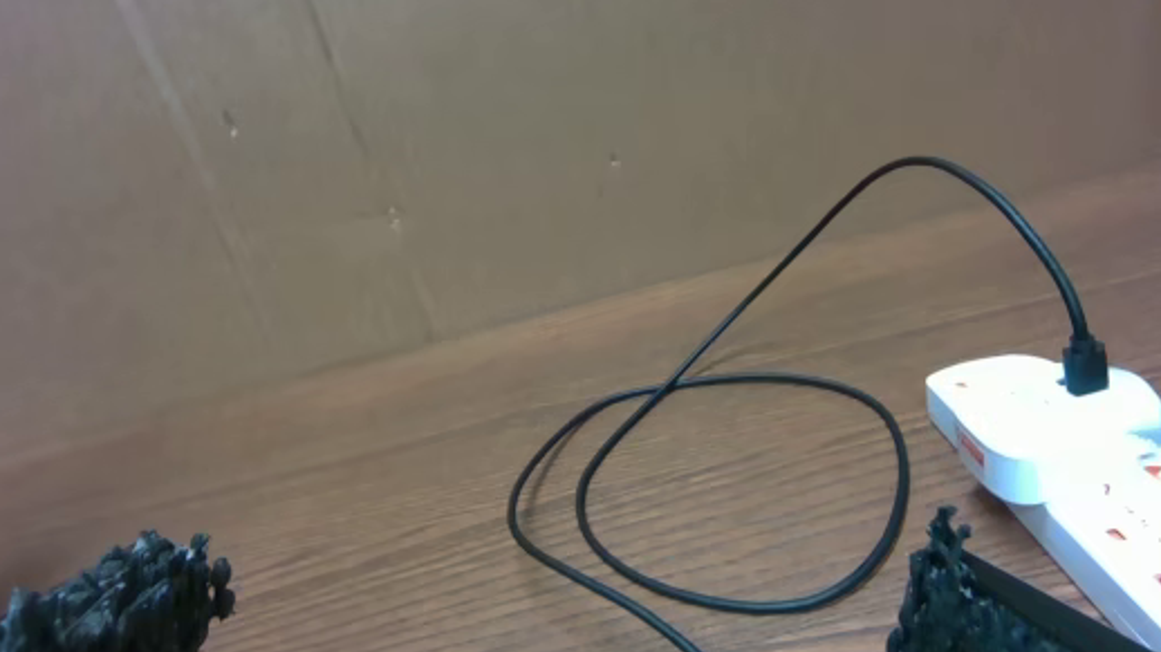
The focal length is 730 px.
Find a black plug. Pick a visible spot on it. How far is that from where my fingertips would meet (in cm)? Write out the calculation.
Where the fingertips would meet: at (559, 578), depth ≈ 9.5 cm
Black plug: at (1088, 366), depth ≈ 31.3 cm
Forward = object depth − fingertip depth = 31.3 − 9.5 = 21.8 cm
Right of the fingertips ≈ 22.9 cm
Down from the fingertips ≈ -1.1 cm
Distance = √(forward² + right² + down²) = √(21.8² + 22.9² + (-1.1)²) = 31.6 cm
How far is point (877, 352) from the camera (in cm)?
44.6
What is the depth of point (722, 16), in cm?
54.8
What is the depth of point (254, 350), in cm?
66.9
